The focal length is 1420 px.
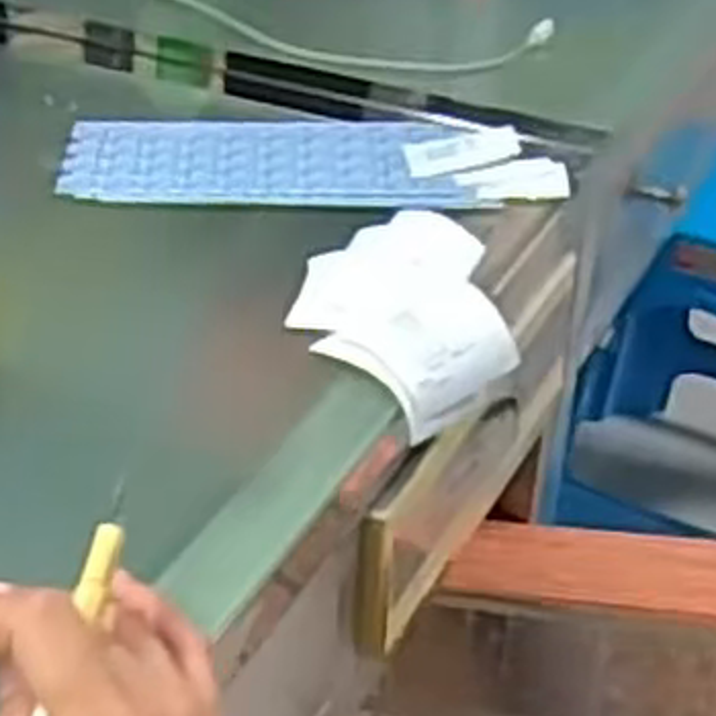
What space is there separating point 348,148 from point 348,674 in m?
0.285

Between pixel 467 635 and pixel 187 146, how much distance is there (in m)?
0.334

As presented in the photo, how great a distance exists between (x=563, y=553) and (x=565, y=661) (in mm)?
66

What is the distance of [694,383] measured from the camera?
6.066ft

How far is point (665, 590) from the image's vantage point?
0.845 metres

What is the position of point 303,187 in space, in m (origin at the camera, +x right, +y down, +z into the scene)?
(-0.028, -0.087, 0.730)

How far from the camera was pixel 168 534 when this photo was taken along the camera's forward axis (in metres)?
0.510

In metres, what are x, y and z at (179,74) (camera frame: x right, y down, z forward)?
(-0.137, -0.216, 1.090)

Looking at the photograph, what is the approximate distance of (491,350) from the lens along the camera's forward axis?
0.598 m

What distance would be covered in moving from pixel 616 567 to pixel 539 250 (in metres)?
0.224

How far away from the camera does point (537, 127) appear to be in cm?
78.4

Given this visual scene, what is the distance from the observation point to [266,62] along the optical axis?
1.112 meters

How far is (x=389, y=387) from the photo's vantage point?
0.582 metres

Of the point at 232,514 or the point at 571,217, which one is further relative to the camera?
the point at 571,217

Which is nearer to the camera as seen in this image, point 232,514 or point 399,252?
point 232,514

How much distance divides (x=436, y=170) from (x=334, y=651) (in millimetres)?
265

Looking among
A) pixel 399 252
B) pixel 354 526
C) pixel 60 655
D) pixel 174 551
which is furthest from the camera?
pixel 399 252

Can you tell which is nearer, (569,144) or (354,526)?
(354,526)

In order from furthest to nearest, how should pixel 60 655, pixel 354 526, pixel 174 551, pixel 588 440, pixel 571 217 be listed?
1. pixel 588 440
2. pixel 571 217
3. pixel 354 526
4. pixel 174 551
5. pixel 60 655

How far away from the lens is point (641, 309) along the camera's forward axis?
1.788 meters

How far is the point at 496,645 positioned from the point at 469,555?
2.26 inches

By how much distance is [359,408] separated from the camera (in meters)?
0.573

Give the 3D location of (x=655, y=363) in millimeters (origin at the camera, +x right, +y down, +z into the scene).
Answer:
(377, 8, 1835)
